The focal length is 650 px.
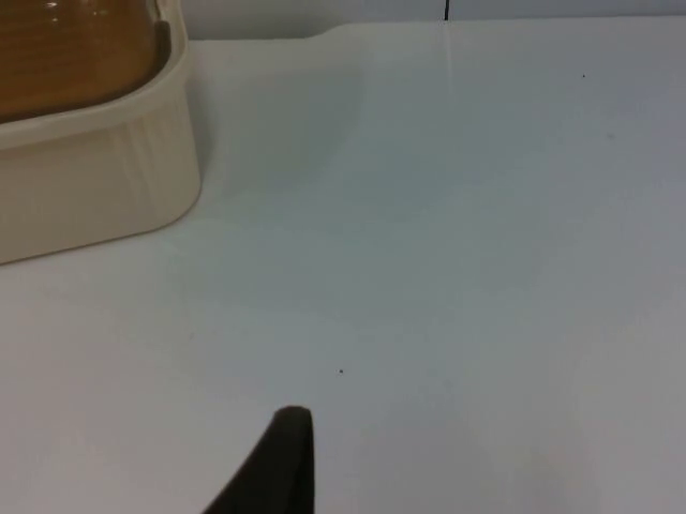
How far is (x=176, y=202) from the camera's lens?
0.522 m

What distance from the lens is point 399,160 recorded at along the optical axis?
22.69 inches

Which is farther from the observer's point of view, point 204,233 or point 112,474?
point 204,233

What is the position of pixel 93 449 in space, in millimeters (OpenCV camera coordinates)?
(-154, 108, 410)

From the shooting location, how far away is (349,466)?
1.300ft

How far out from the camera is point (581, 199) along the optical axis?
1.760ft

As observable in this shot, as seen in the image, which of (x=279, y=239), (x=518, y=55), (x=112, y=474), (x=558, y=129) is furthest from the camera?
(x=518, y=55)

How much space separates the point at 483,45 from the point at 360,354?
1.327 feet

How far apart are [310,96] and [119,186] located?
0.778ft

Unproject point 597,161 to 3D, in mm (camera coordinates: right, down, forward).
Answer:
(219, -98, 565)

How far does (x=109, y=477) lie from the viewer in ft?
1.307

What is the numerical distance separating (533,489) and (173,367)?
0.243 metres

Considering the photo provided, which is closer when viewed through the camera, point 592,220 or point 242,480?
point 242,480

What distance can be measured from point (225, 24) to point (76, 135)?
0.360 m

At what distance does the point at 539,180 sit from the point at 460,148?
76 millimetres

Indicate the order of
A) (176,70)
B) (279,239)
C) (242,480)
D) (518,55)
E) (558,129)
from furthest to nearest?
(518,55)
(558,129)
(279,239)
(176,70)
(242,480)

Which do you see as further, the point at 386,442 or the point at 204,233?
the point at 204,233

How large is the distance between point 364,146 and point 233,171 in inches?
4.73

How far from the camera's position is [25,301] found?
48.8 centimetres

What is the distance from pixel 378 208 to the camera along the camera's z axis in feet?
1.766

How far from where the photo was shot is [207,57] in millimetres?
691

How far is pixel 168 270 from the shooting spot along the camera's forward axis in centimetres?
50.3

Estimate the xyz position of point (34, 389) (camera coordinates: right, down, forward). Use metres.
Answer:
(-0.204, 0.076, 0.439)
